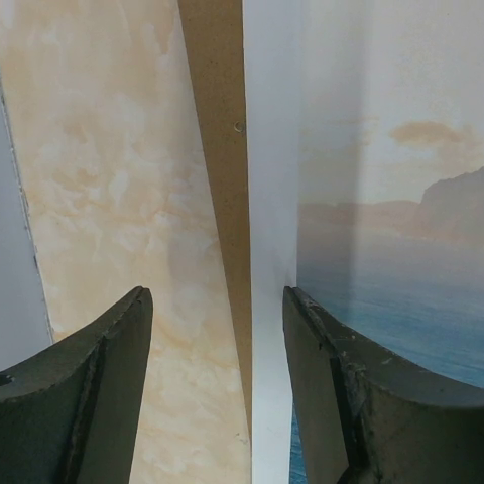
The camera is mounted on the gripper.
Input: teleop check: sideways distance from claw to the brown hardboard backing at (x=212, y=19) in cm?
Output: left by 0.2 cm
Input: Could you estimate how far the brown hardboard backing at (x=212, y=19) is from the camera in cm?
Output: roughly 13.5 cm
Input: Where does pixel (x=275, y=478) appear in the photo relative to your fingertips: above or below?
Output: below
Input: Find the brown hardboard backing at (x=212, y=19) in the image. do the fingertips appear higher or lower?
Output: lower
